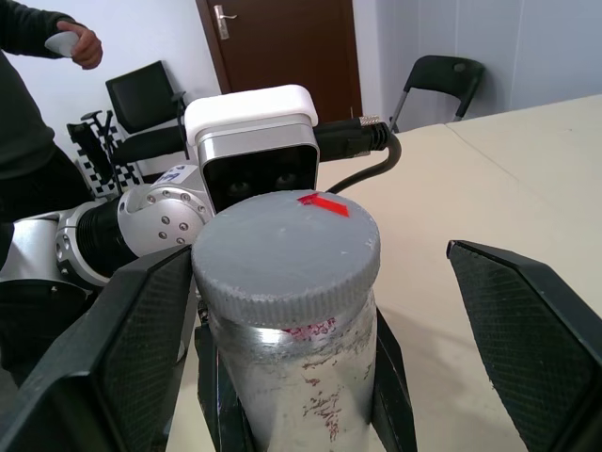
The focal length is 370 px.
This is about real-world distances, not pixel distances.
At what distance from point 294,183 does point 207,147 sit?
3.5 centimetres

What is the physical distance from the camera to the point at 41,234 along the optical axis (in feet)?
0.859

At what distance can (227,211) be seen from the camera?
106 mm

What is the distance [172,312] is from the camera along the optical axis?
0.247 feet

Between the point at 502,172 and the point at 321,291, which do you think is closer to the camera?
the point at 321,291

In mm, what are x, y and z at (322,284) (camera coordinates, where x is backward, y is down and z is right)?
(-69, 11, 5)

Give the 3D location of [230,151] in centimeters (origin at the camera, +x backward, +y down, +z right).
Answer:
(-12.0, -2.4, -2.1)

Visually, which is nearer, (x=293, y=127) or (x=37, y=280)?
(x=293, y=127)

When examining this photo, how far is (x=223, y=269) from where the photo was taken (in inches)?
3.10

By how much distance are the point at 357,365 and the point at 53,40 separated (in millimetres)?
1065

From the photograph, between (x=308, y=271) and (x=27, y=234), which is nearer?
(x=308, y=271)

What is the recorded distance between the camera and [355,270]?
72 mm

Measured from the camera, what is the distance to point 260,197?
0.112 m

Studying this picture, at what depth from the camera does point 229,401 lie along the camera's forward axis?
0.303 ft

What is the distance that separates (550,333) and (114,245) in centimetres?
24.2

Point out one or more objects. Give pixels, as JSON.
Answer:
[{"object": "person", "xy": [33, 113]}]

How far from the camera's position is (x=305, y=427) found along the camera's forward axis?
0.085m

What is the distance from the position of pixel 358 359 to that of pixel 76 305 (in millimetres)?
256
